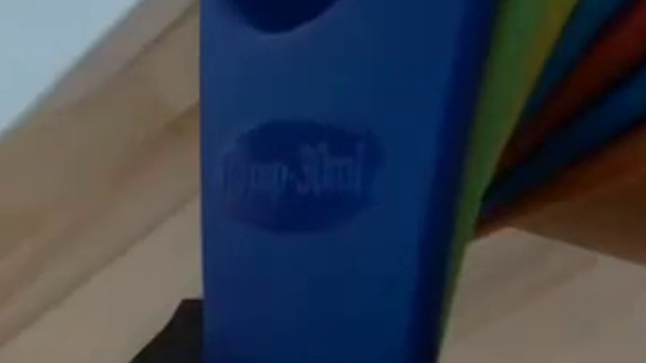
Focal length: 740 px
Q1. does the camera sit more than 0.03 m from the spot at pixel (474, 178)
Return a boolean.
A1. true

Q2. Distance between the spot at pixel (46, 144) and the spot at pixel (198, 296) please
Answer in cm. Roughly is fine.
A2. around 8 cm

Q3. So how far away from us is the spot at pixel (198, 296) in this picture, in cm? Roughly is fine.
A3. around 25 cm

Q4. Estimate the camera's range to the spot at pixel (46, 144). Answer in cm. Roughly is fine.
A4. around 25 cm

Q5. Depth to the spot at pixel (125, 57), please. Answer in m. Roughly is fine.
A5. around 0.24 m

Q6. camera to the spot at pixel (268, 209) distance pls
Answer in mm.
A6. around 67 mm

